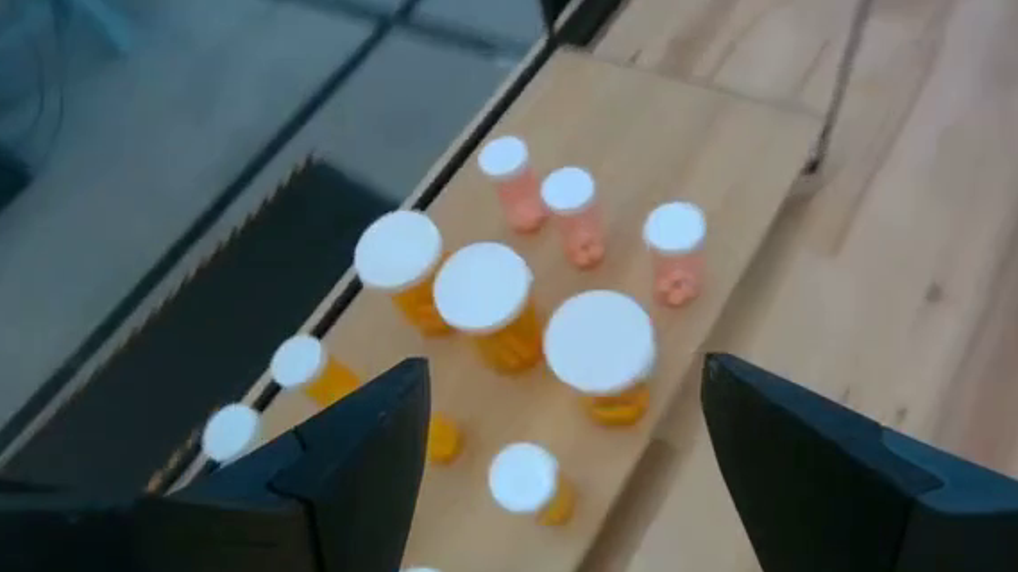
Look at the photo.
Q1. Does the white cap at column 600, row 347 have a width larger than 0.023 m? Yes or no?
A1. Yes

Q2. left or right: which way must the small orange bottle at column 671, row 231 shift to be centred horizontally in the frame?
A2. Left

Q3. Would you say the small orange bottle at column 671, row 231 is narrower than 0.061 m? Yes or no?
A3. Yes

